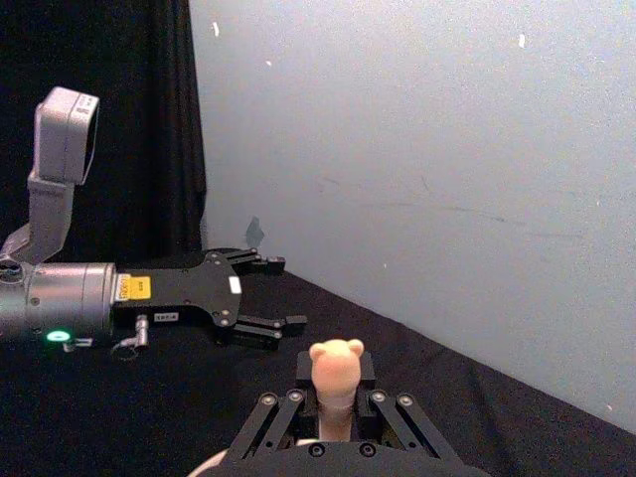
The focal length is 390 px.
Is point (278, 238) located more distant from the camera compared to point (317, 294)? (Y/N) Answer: Y
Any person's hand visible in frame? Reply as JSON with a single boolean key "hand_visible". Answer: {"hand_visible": false}
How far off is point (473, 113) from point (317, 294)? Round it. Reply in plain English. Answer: It's about 36 centimeters.
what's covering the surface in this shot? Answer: Black cloth
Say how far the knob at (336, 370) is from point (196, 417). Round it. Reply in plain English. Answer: It comes to 29 centimeters.
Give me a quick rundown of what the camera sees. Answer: A gripper at the bottom of the frame is holding a peach-colored piece with a rounded, bear-like head, and part of a pale rounded object shows beneath it. On the left, a silver robot arm with a black two-finger gripper reaches in over black cloth. A scuffed light grey-blue wall fills the right side, with a dark curtain at the upper left.
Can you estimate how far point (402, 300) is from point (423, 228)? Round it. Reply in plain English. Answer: Around 11 centimeters, point to point.
